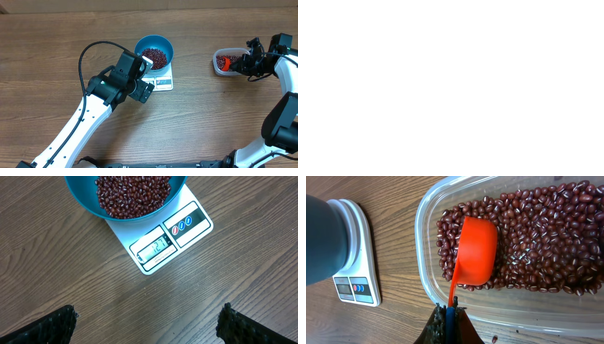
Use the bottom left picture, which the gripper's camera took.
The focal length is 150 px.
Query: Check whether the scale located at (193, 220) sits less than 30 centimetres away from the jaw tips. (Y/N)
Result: Y.
